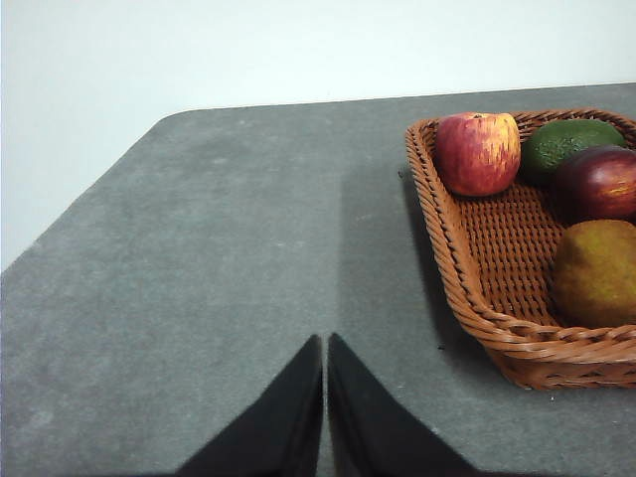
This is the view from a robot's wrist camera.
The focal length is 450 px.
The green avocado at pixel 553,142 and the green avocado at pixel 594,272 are 17.4 cm apart.
